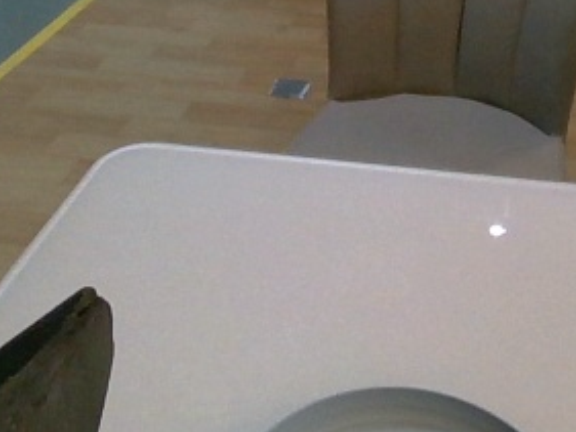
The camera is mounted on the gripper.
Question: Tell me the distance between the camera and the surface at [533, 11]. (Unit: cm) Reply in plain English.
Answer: 107.8 cm or so.

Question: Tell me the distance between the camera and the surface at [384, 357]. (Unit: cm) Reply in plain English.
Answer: 57.3 cm or so.

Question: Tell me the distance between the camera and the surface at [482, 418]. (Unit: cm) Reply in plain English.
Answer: 50.5 cm or so.

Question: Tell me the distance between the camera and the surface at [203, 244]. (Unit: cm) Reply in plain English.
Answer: 70.1 cm or so.

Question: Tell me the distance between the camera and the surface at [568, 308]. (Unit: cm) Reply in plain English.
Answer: 61.4 cm or so.

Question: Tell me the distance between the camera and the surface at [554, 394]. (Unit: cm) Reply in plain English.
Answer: 53.3 cm or so.

